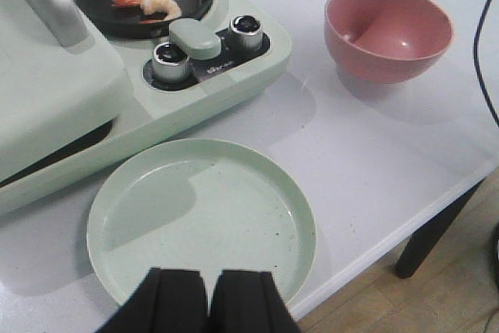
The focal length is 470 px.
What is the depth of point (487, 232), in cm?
135.8
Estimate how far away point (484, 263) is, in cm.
130.0
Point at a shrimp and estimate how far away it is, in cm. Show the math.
Location: (158, 8)
Opposite edges: (143, 11), (178, 5)
Apparent size = sqrt((178 - 143)^2 + (11 - 5)^2) = 36 px
Physical size: about 3.6 cm
Distance from the camera = focal length * physical size / apparent size = 470 * 3.6 / 36 = 47.0 cm
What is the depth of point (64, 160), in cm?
35.9
